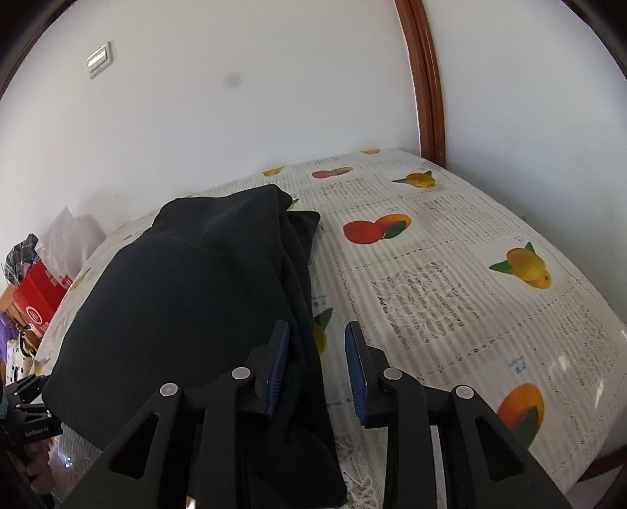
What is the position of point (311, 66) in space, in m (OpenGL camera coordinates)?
(-0.018, 0.467, -0.419)

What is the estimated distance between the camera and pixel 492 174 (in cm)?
39.1

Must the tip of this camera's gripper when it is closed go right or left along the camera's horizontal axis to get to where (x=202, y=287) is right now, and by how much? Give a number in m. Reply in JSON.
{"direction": "left", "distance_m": 0.079}

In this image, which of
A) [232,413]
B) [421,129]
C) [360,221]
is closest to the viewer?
[232,413]

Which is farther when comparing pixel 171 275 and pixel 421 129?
pixel 421 129

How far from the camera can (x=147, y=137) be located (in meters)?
0.430

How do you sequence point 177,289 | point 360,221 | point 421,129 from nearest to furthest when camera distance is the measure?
point 177,289
point 360,221
point 421,129

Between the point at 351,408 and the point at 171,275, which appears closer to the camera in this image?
the point at 351,408

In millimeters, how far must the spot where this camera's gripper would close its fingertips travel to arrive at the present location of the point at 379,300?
82

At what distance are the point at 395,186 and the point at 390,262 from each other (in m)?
0.193

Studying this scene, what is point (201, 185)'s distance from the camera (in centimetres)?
54.4

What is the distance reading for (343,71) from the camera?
1.428 ft

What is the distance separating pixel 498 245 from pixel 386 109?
1.573 ft

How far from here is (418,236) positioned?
25.1cm

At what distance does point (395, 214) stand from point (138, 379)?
313 mm

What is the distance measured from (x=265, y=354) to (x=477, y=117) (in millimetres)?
573

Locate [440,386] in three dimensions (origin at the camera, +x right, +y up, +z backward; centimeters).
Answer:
(7.8, -7.7, -12.7)

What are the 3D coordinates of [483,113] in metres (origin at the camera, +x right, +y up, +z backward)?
(0.341, 0.318, -0.338)

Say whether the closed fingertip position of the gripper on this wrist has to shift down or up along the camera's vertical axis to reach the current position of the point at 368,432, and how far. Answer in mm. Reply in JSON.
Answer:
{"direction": "down", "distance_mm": 61}

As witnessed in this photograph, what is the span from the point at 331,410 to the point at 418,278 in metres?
0.135

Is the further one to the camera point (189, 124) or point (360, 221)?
point (189, 124)

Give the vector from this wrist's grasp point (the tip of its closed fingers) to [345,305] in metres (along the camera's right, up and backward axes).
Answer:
(0.021, 0.005, -0.068)

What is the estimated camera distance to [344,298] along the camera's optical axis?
203 millimetres

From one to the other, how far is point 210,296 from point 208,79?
54.9cm

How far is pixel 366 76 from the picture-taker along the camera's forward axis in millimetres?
447

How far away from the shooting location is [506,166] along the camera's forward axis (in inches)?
13.53

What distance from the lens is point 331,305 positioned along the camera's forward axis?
7.87 inches
